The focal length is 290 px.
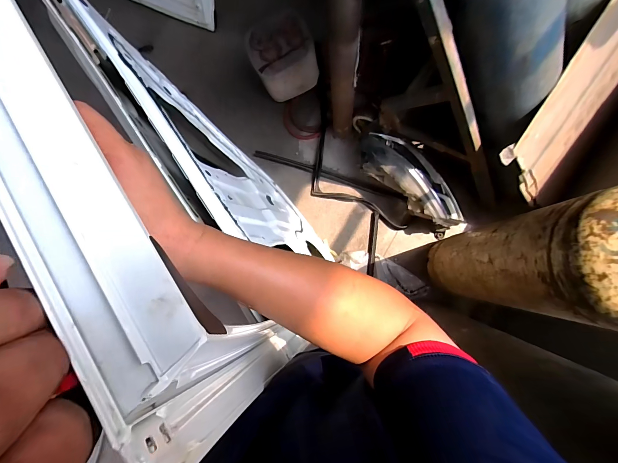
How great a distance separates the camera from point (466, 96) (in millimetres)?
810

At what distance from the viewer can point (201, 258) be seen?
0.235 m

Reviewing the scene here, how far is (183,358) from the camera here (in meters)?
0.114

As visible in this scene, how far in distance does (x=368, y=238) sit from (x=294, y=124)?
0.697m

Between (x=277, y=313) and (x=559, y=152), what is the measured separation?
1181 millimetres

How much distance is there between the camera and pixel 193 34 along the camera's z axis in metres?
1.614

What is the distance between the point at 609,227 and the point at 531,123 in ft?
1.622

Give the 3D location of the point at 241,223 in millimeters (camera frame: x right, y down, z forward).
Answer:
(-159, -18, 675)

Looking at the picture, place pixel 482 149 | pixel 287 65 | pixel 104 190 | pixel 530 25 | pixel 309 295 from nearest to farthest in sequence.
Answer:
pixel 104 190 → pixel 309 295 → pixel 530 25 → pixel 482 149 → pixel 287 65

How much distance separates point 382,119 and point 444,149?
271 millimetres

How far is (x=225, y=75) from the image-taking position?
5.276ft

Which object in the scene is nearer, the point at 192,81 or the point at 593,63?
the point at 593,63

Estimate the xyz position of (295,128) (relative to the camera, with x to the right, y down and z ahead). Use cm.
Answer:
(-6.9, -52.3, 145.3)

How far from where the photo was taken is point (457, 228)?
50.60 inches

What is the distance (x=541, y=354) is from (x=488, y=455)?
0.437 m

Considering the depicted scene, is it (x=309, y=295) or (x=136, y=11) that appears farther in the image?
(x=136, y=11)

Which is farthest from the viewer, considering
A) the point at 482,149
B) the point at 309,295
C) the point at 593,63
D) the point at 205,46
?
the point at 205,46

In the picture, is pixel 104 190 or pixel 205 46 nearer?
pixel 104 190

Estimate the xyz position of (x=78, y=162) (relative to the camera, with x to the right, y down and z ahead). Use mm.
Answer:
(-105, -32, 130)

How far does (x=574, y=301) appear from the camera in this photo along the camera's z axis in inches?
20.06

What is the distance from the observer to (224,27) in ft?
5.036

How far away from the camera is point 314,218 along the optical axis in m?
1.412

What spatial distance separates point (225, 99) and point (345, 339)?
169.1 cm
